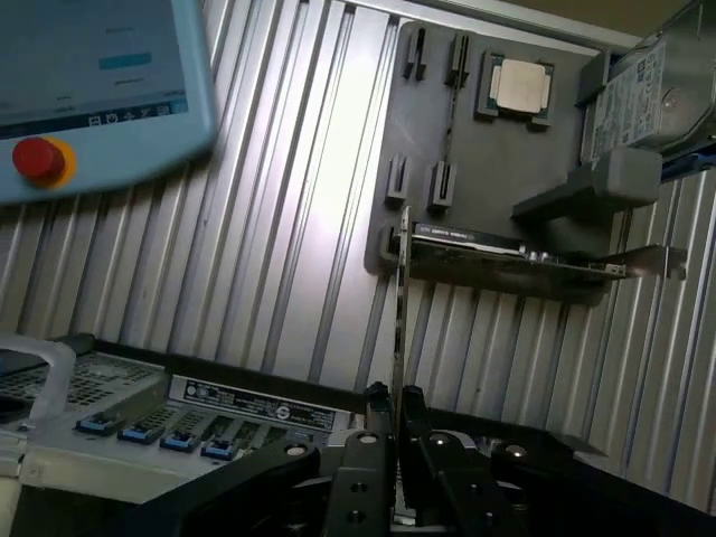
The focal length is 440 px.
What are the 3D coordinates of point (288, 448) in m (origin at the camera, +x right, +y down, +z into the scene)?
(-0.016, 0.041, 0.103)

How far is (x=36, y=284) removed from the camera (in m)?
0.348

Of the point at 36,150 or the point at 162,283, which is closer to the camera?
the point at 36,150

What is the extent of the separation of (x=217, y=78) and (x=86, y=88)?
0.098m

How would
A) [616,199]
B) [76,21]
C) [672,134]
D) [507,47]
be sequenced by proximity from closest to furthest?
[616,199] → [672,134] → [76,21] → [507,47]

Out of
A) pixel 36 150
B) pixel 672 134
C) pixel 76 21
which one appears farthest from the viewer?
pixel 76 21

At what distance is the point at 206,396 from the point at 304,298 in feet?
0.356

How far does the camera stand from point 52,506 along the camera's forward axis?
0.218 metres

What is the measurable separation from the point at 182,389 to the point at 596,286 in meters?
0.328

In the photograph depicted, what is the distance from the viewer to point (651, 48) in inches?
11.51

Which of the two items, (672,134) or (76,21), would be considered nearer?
(672,134)

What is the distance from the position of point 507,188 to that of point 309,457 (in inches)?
12.58

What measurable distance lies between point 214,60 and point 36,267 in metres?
0.222

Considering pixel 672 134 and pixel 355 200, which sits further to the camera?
pixel 355 200

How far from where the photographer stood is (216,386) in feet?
1.128

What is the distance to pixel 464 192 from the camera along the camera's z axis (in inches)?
14.27

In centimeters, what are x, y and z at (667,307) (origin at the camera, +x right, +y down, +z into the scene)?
(27.1, 2.9, 38.0)

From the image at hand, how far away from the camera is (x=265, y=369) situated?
1.175 feet

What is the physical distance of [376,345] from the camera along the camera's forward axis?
0.366 meters

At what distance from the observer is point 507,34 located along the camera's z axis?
1.251ft

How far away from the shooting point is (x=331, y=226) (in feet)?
1.209

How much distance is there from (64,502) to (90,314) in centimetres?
16.0

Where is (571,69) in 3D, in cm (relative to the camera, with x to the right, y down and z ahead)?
(18.4, -17.5, 37.4)
